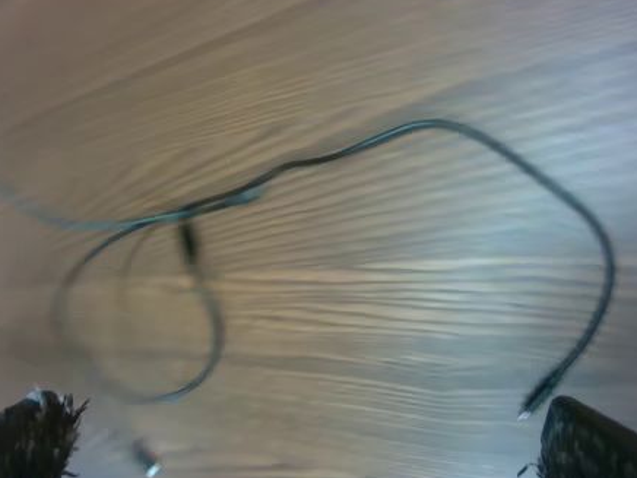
<question>Work out whether the surface at column 231, row 101 or the surface at column 475, row 404 is the more distant one.
[A] the surface at column 231, row 101
[B] the surface at column 475, row 404</question>
<answer>A</answer>
<question>Estimate depth: the surface at column 509, row 408.
[A] 31.1 cm
[B] 14.5 cm</question>
<answer>A</answer>
<question>Determine the additional camera distance of the surface at column 101, row 465 over the surface at column 552, row 265.
[A] 22.9 cm
[B] 33.4 cm</question>
<answer>A</answer>
<question>From the camera's point of view, is the surface at column 189, row 380 more than 100 cm away?
[A] Yes
[B] No</question>
<answer>B</answer>
<question>Tell me how far into the scene the surface at column 180, row 373 sits, measured from the camera.
[A] 172.5 cm
[B] 89.0 cm
[C] 45.9 cm</question>
<answer>C</answer>
<question>The surface at column 101, row 465 and the surface at column 231, row 101: distance?
[A] 82.8 cm
[B] 21.9 cm
[C] 42.6 cm</question>
<answer>C</answer>
